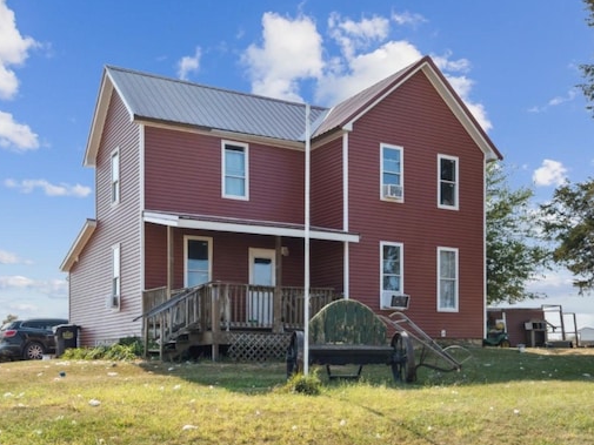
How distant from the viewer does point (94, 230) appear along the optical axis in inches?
926

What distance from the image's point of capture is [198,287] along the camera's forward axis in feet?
54.5

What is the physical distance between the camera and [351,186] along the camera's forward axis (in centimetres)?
2060

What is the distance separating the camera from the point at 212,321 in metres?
16.5

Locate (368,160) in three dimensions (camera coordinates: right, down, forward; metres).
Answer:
(1.98, -1.72, 21.08)

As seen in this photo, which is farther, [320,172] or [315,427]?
[320,172]

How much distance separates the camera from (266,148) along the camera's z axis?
21427 millimetres

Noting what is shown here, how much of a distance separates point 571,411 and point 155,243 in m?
12.3

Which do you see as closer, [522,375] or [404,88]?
[522,375]

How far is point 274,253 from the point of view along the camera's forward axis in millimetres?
20969

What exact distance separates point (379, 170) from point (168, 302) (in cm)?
774

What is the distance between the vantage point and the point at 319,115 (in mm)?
24552

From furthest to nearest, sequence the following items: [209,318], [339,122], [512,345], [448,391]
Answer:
1. [512,345]
2. [339,122]
3. [209,318]
4. [448,391]

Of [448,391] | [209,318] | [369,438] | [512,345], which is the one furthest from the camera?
[512,345]

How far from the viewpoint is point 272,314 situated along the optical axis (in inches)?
699

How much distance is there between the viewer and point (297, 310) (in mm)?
18024

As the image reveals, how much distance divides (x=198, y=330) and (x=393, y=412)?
339 inches

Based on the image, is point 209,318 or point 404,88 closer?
point 209,318

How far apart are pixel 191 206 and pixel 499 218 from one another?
55.1 feet

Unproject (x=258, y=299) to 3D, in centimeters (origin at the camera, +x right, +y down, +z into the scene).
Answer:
(-89, 179, 1767)

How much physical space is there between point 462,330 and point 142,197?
10.1 m

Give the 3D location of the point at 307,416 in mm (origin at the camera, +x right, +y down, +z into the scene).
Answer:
(116, 2135, 8491)

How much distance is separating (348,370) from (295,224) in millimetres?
6496
